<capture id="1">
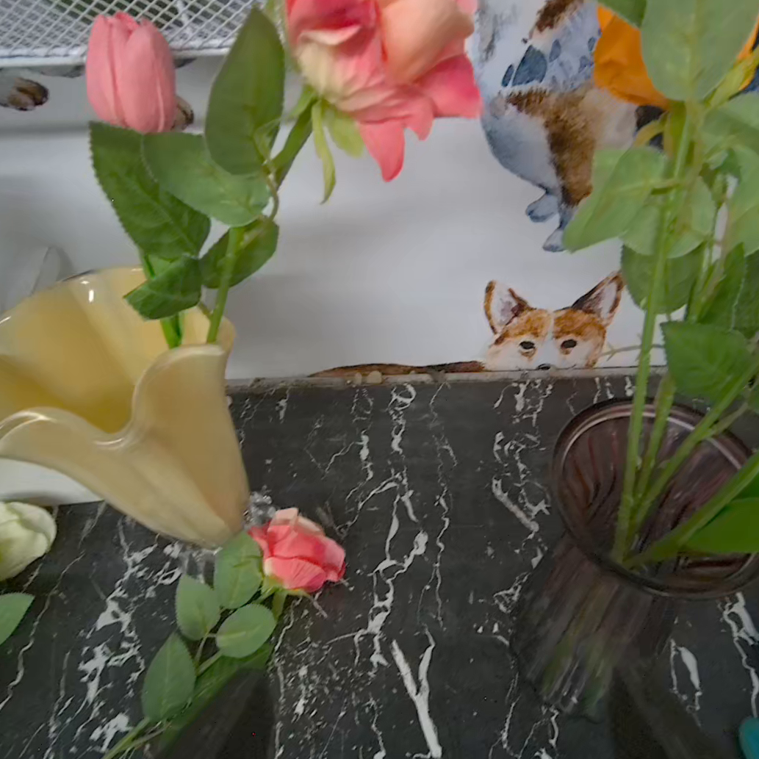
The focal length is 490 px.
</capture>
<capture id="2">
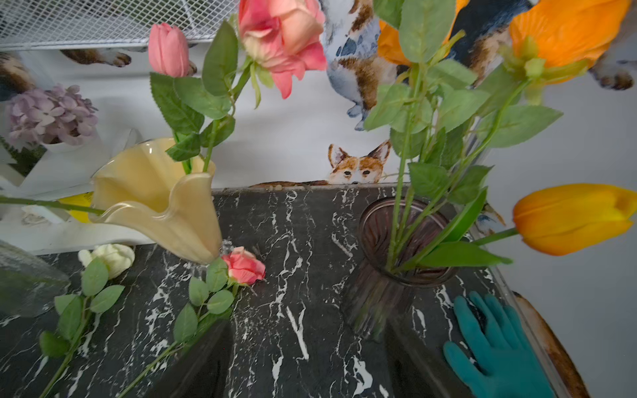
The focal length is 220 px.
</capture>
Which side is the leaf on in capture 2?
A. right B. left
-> B. left
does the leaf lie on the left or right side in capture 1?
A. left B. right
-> A. left
